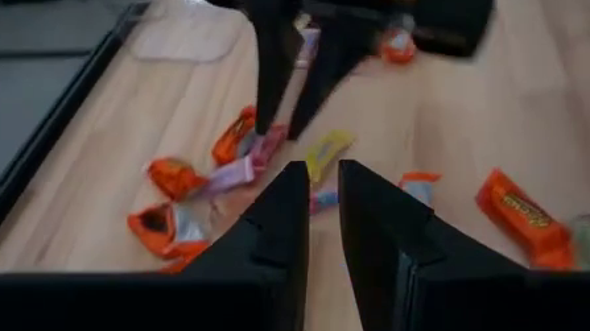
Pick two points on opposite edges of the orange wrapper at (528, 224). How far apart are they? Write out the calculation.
Real size ≈ 2.9 cm
Edge pixels: (515, 240), (542, 209)
Size in the image = √((542 - 515)² + (240 - 209)²) = 41 px
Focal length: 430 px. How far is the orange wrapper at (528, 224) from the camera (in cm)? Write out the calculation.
Distance = focal length × real size / size in the image = 430 × 2.9 / 41 = 30.4 cm
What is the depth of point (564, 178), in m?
0.327
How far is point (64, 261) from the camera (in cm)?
36.8
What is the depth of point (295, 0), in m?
0.257
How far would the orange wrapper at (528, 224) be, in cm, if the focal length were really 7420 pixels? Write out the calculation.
Distance = focal length × real size / size in the image = 7420 × 2.9 / 41 = 524.8 cm
